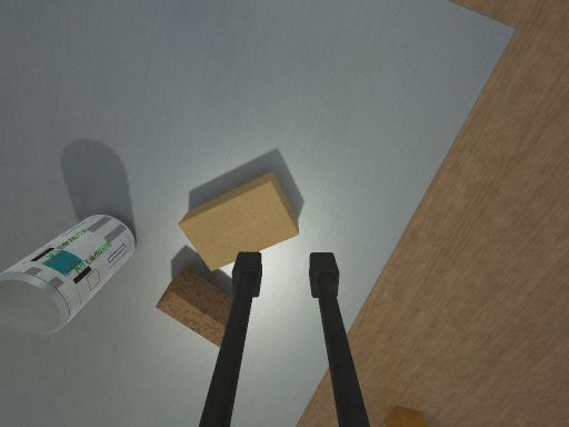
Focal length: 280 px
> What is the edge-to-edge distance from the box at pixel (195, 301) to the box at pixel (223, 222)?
4.2 centimetres
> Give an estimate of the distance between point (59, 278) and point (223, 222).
14.6 centimetres
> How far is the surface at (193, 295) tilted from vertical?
0°
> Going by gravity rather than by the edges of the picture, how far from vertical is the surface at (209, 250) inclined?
90°
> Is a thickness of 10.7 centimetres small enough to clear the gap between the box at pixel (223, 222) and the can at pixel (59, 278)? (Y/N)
N
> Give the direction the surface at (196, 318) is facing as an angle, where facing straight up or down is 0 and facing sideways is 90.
0°
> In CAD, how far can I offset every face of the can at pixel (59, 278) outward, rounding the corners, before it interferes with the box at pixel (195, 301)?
5.8 centimetres
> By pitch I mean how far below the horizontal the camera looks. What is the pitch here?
66°
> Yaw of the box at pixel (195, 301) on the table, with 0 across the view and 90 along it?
43°
